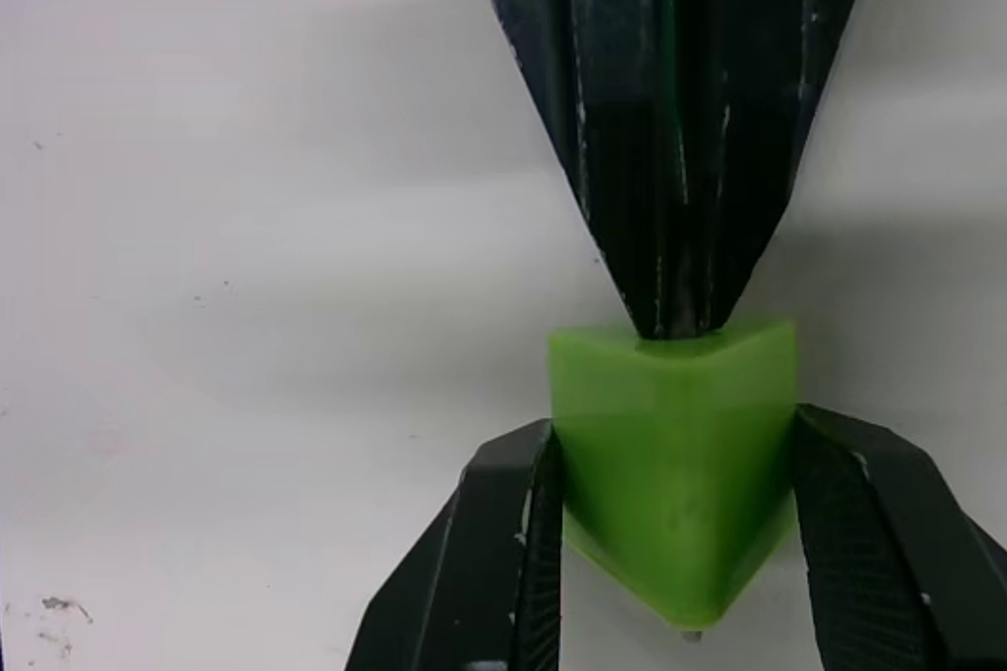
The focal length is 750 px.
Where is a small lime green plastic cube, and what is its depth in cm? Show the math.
Location: (671, 445)
Opposite edges: (673, 342), (681, 627)
Size in the image = √((681 - 673)² + (627 - 342)²) = 285 px
Actual size ≈ 3.1 cm
Distance = focal length × actual size / size in the image = 750 × 3.1 / 285 = 8.2 cm
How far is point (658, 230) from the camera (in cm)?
7.9
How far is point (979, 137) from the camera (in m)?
0.098
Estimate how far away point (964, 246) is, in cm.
9.9
